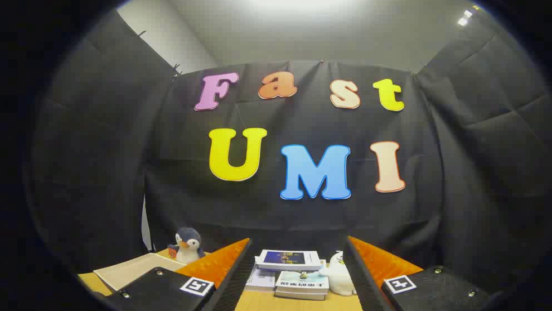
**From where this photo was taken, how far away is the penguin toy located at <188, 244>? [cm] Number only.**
53.4

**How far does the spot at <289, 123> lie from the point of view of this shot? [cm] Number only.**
102.4

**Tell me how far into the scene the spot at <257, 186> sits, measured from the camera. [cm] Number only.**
94.7

